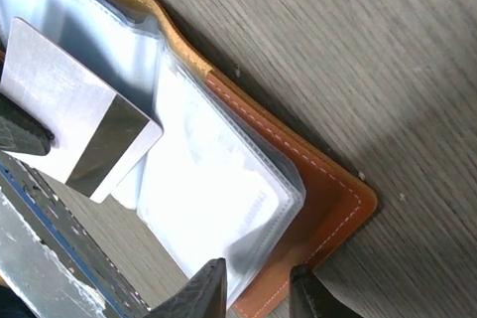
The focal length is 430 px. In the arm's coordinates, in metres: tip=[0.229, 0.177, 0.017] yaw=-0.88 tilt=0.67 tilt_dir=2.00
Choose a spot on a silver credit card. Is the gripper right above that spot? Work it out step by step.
Silver credit card: pixel (72, 114)
Where the gripper would land: (256, 270)
Error right in the image ≈ -0.074 m
Error up in the image ≈ 0.041 m
Image right, in the arm's axes = (cos(yaw), sin(yaw)) = (cos(-0.88), sin(-0.88)) = (0.637, -0.771)
Image up, in the arm's axes = (-sin(yaw), cos(yaw)) = (0.771, 0.637)
Move = error right * image right + error up * image up = -0.074 * (0.637, -0.771) + 0.041 * (0.771, 0.637) = (-0.016, 0.083) m
Goal = tip + move = (0.229, 0.177) + (-0.016, 0.083) = (0.213, 0.260) m
Length of the move = sqrt((-0.016)^2 + 0.083^2) = 0.085 m
Lined up (within 0.02 m)? 0.085 >= 0.02, so no
